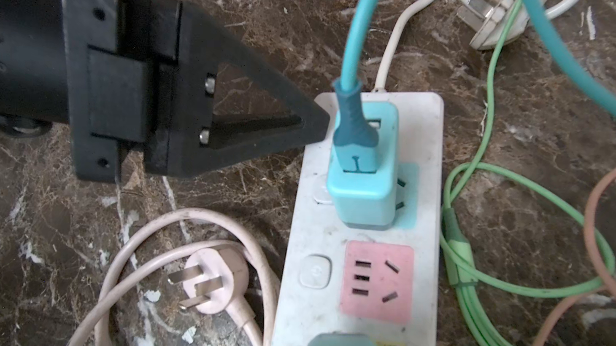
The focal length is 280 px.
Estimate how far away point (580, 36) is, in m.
0.186
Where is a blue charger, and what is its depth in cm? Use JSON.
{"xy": [364, 189], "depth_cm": 10.4}
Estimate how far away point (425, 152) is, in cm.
15.2
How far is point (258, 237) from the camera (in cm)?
18.8
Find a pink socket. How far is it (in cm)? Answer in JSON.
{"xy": [377, 288], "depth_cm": 13.7}
